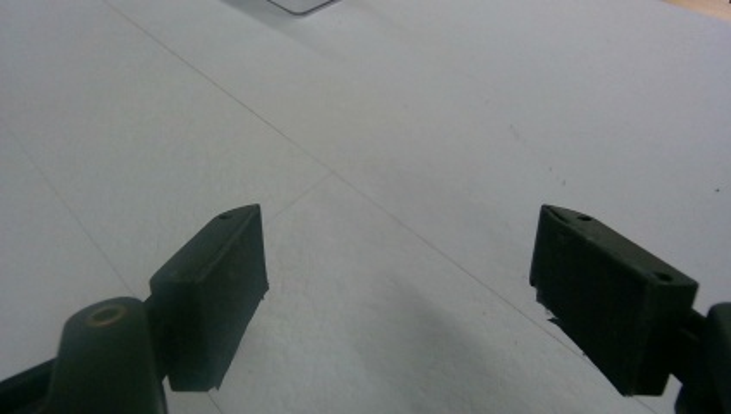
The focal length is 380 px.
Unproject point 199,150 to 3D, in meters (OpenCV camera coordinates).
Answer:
(-0.080, -0.027, 0.180)

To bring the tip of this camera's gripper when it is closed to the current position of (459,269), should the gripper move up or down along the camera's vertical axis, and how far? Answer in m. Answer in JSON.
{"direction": "down", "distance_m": 0.018}

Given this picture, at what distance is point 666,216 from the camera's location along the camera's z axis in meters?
0.165

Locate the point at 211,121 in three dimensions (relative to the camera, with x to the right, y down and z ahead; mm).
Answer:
(-79, -44, 192)

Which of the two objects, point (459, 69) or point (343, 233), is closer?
point (343, 233)

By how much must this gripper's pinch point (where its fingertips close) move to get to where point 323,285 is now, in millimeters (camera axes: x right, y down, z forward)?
(-25, 23, 29)

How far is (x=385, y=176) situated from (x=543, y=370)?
0.098 m

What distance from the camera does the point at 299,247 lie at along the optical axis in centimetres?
15.1

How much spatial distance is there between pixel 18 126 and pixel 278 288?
0.164 meters

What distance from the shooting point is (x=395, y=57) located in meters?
0.231

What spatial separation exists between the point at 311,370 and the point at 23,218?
0.448 ft

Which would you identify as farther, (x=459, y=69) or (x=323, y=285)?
(x=459, y=69)

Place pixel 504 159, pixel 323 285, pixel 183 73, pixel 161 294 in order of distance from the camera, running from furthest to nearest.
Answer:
pixel 183 73, pixel 504 159, pixel 323 285, pixel 161 294

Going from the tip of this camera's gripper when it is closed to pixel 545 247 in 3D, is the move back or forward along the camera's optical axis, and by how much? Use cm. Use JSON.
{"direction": "back", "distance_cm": 2.2}

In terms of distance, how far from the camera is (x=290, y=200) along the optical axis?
0.539 feet

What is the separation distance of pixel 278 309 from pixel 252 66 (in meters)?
0.152

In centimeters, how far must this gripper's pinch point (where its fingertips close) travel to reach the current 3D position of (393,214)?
4.9

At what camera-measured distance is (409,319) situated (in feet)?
0.442

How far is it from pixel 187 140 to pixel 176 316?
0.141 m

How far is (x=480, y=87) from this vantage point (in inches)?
8.51

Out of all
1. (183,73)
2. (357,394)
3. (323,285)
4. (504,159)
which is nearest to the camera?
(357,394)

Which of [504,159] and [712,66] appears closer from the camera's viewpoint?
[504,159]

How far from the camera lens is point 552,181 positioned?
0.574ft

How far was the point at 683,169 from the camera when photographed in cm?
18.2

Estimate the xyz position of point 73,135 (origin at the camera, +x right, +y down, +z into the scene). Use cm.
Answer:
(-14.4, -3.5, 18.3)

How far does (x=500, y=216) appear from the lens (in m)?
0.163

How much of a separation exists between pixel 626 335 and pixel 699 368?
0.40 inches
